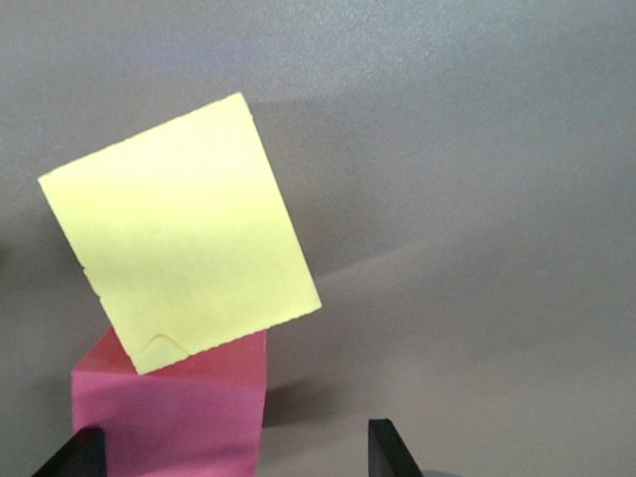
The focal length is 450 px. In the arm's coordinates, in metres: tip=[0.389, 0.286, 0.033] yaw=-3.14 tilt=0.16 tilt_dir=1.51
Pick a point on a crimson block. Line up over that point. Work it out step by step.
Crimson block: pixel (172, 441)
Where the gripper would land: (237, 426)
Offset right in the image ≈ -0.020 m
Offset up in the image ≈ 0.009 m (as if seen from straight overhead; perspective puts the point's pixel below the landing spot)
Image right, in the arm's axes = (cos(yaw), sin(yaw)) = (cos(-3.14), sin(-3.14)) = (-1.000, -0.002)
Image up, in the arm's axes = (-sin(yaw), cos(yaw)) = (0.002, -1.000)
Move = offset right × image right + offset up × image up = -0.020 × (-1.000, -0.002) + 0.009 × (0.002, -1.000) = (0.020, -0.009) m
New position = tip + move = (0.389, 0.286) + (0.020, -0.009) = (0.409, 0.277) m
Length of the move = √(0.020² + (-0.009)²) = 0.022 m
Lined up already (within 0.02 m)? 0.022 ≥ 0.02, so no
